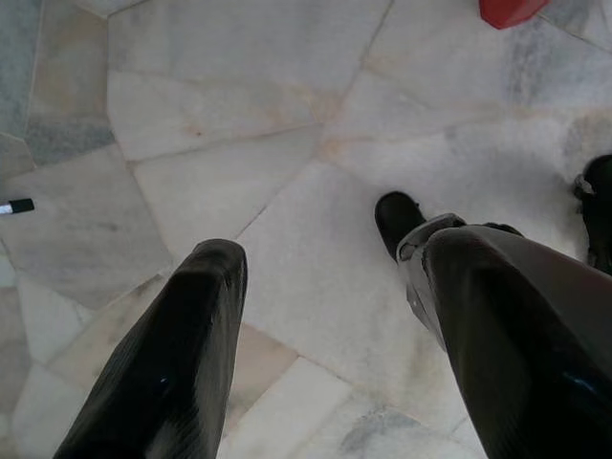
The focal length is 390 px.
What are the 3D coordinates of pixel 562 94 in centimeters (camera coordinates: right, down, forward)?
(37.3, -20.2, 57.8)

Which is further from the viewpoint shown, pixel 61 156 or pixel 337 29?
pixel 61 156

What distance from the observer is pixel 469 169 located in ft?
1.985

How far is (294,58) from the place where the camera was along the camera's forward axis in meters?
0.600

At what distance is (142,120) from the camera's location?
63.6 centimetres

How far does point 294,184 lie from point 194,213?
17.5 centimetres

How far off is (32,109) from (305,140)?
46.9cm

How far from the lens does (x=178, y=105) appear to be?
2.056ft

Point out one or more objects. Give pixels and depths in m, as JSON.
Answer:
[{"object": "marble floor", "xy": [192, 143], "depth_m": 0.634}]

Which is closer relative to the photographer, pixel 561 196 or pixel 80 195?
pixel 561 196

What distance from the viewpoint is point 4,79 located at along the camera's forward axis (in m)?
0.654

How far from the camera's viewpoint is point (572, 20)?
1.847ft

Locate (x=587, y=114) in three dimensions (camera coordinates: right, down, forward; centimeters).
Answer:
(41.0, -17.2, 57.8)

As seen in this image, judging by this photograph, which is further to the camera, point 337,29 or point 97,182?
point 97,182

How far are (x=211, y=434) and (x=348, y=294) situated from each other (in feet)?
1.907

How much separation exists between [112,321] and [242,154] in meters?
0.392

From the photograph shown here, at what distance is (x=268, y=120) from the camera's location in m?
0.618

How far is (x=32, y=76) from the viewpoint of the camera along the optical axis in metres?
0.646
